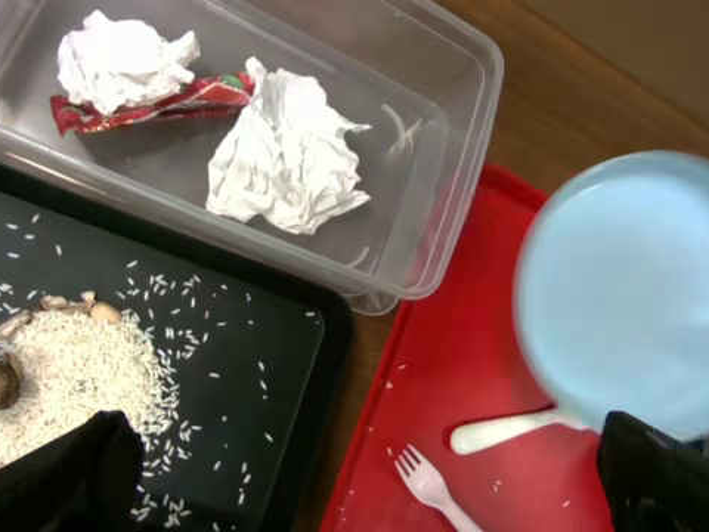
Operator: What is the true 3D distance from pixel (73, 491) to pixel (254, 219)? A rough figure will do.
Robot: Approx. 28 centimeters
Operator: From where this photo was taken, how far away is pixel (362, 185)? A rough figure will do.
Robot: Approx. 38 centimeters
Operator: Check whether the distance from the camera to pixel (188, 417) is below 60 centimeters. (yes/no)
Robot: Yes
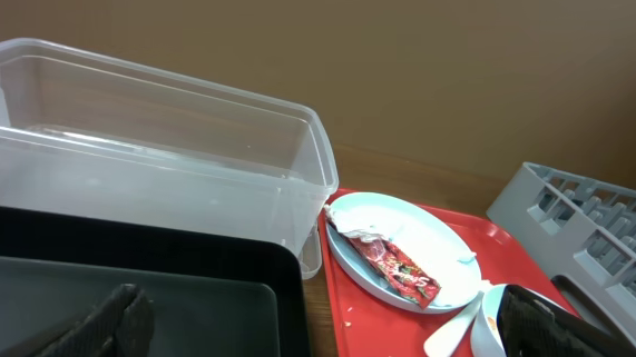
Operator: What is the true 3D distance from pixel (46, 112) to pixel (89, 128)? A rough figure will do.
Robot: Approx. 4 centimeters
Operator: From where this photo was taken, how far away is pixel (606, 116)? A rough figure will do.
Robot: Approx. 70 centimeters
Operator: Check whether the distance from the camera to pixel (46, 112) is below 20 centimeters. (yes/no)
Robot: No
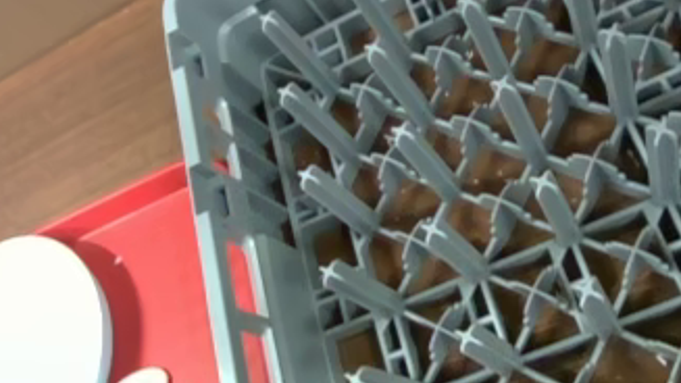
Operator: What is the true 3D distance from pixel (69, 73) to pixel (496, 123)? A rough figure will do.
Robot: Approx. 39 centimeters
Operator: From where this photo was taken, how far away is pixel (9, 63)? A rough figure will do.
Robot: Approx. 64 centimeters
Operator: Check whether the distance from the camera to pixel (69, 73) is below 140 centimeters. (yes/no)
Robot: Yes
